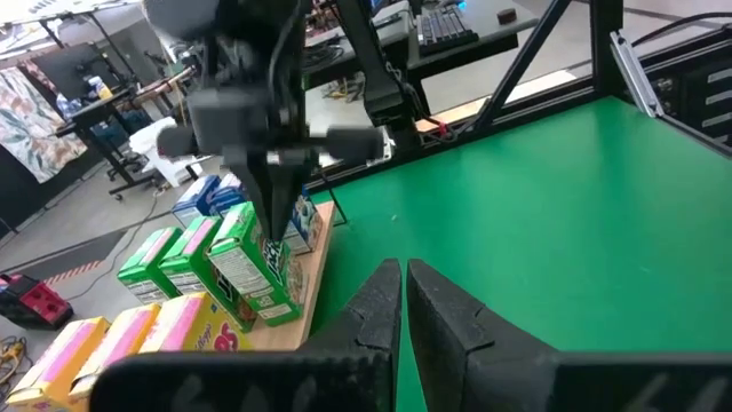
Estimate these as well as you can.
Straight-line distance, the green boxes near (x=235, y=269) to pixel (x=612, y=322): 35.9 centimetres.
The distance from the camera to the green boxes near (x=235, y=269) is 36.4 centimetres.
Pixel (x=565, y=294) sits 37.3 centimetres from the camera.
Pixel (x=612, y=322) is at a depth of 33.5 centimetres.
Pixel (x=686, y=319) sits 31.5 centimetres from the camera.
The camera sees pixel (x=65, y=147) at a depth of 490.9 centimetres.
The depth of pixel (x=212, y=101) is 23.8 centimetres.
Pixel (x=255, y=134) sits 24.4 centimetres from the camera.
